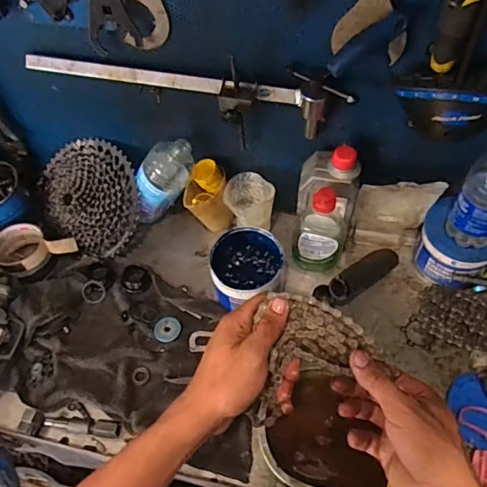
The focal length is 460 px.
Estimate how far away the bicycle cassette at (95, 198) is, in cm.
73.2
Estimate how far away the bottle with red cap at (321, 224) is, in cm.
66.2
